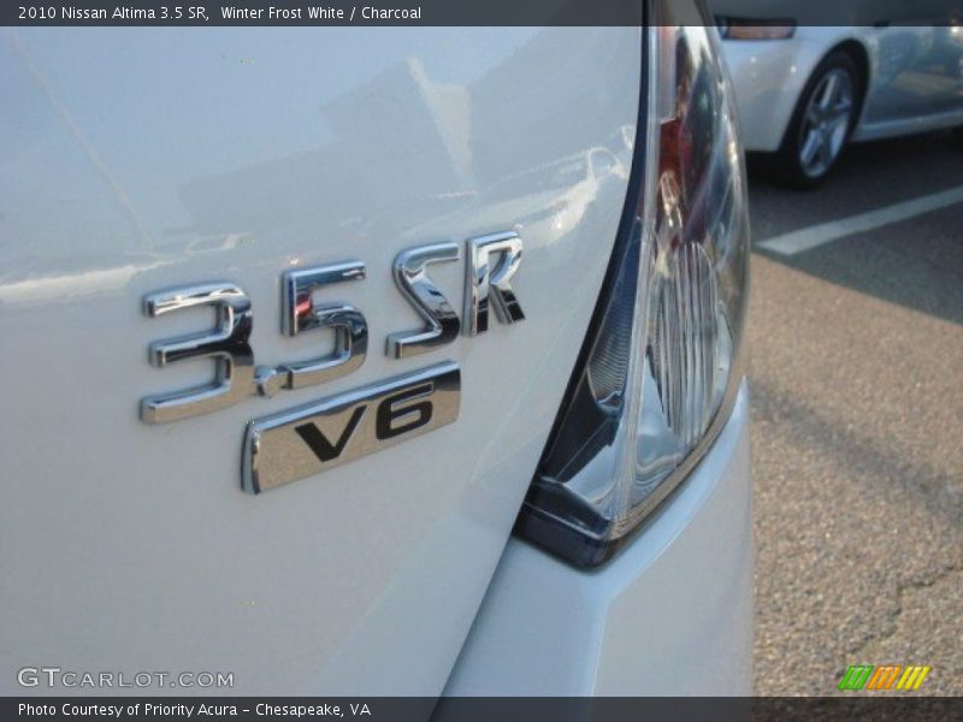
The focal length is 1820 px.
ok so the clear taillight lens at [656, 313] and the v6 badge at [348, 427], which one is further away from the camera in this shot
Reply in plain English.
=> The clear taillight lens is the farther one.
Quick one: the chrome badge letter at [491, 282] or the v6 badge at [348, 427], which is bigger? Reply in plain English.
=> The bigger one is the v6 badge.
